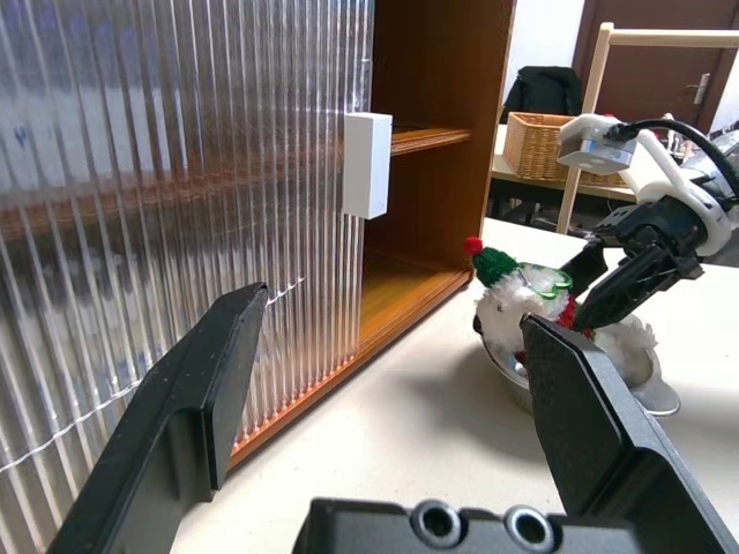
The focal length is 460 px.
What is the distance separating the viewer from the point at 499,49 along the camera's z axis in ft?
1.26

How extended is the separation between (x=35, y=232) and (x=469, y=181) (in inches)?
14.75

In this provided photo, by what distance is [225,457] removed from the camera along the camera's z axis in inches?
3.08

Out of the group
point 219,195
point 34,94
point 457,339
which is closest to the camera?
point 34,94

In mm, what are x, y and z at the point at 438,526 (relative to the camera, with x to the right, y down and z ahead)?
(9, 33, 61)

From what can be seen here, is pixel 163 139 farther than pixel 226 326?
Yes

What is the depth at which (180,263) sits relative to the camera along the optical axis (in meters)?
0.20

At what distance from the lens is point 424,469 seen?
0.28 metres

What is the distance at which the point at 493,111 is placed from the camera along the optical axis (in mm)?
407

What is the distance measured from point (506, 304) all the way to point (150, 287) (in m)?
0.21

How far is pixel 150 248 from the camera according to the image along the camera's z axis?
0.18 meters

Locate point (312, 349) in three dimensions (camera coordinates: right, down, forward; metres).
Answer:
(-0.037, 0.046, 0.295)

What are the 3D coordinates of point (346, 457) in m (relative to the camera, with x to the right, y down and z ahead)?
(-0.014, 0.112, 0.284)

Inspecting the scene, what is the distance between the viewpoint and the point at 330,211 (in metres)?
0.27

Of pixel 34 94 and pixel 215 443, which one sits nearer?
pixel 215 443

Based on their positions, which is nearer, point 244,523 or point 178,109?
point 178,109

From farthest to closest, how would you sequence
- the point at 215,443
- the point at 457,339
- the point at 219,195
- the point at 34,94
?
the point at 457,339, the point at 219,195, the point at 34,94, the point at 215,443

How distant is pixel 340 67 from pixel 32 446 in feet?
0.72

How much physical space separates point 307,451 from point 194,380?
0.771 ft

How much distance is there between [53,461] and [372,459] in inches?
6.66

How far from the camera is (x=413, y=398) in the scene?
0.34m

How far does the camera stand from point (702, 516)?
2.37 inches
